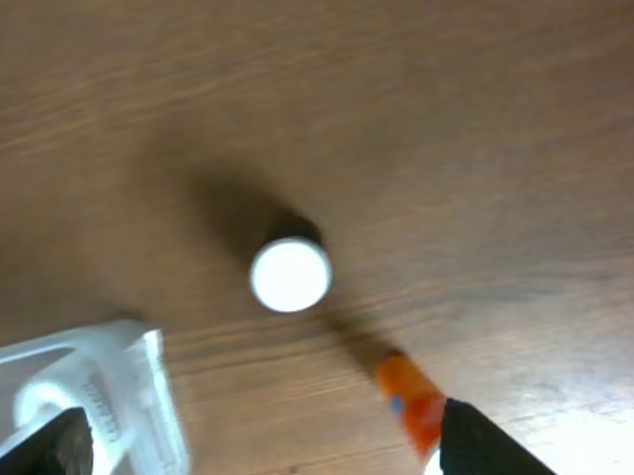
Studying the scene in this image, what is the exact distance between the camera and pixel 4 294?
0.318 meters

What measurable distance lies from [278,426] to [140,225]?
0.514 ft

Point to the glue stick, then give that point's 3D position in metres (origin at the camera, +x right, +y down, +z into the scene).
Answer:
[410,401], at (0.045, 0.081, 0.263)

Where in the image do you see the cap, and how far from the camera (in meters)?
(291,275), 0.218 meters

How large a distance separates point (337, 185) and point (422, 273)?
7.6 centimetres

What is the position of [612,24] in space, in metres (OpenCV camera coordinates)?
(0.174, -0.127, 0.338)

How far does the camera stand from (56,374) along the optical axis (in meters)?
0.225

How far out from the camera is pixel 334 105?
0.329 m

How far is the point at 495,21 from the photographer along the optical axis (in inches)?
13.14

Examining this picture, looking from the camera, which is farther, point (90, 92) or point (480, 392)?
point (480, 392)

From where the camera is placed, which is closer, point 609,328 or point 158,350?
point 158,350

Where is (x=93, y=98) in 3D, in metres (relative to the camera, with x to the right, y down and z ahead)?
(-0.143, -0.089, 0.319)

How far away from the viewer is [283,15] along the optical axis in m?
0.325

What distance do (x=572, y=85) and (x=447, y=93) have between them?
74mm

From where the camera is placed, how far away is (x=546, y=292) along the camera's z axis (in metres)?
0.341

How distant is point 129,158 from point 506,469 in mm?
299

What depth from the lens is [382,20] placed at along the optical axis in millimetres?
329

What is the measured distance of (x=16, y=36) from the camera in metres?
0.315

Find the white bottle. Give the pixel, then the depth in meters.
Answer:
(105, 421), 0.232 meters
